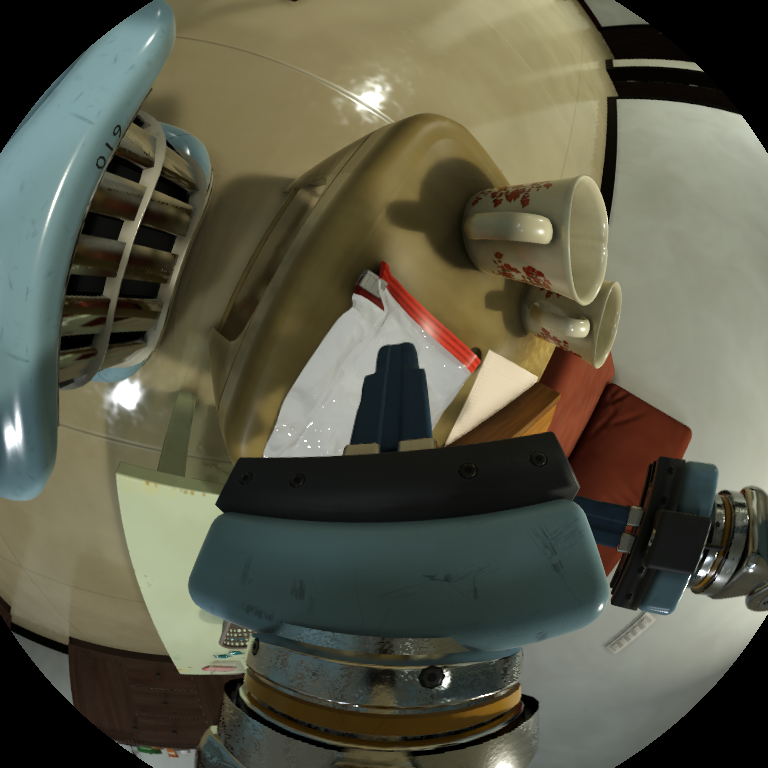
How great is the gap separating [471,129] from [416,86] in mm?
229

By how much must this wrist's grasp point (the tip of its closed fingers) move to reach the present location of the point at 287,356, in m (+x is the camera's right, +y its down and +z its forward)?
(-0.069, -0.006, 0.007)

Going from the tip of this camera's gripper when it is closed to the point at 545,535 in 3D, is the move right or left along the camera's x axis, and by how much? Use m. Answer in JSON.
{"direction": "right", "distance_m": 0.022}

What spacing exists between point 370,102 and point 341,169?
0.561 metres

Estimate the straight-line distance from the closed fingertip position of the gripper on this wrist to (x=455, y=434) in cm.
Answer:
16.1

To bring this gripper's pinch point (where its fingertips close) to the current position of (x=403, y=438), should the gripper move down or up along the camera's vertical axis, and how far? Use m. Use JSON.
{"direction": "down", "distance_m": 0.028}

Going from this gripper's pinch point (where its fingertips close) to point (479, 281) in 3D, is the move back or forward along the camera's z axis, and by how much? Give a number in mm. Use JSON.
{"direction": "forward", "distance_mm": 62}

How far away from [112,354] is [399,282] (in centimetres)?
37.7

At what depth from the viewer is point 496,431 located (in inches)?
11.18

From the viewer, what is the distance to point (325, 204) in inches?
6.42

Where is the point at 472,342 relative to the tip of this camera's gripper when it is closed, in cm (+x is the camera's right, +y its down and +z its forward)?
(7.3, -2.8, 8.8)

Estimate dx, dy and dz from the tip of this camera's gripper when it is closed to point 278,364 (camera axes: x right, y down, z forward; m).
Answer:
(-0.075, -0.001, 0.006)

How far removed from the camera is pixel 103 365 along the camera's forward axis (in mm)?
221

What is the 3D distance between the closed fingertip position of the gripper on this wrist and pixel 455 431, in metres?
0.158

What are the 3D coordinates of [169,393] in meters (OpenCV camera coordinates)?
(-0.484, 0.021, 0.475)

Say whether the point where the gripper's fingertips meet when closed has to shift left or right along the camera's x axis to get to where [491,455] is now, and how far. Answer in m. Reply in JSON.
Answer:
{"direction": "right", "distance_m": 0.017}

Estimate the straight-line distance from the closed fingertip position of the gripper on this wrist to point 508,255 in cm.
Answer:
10.9

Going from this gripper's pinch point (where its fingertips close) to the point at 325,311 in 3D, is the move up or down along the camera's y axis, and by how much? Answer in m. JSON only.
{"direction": "up", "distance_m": 0.034}

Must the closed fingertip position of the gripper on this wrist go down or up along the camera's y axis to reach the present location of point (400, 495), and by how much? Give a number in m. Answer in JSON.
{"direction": "down", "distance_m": 0.036}

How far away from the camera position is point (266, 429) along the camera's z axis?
0.561 feet
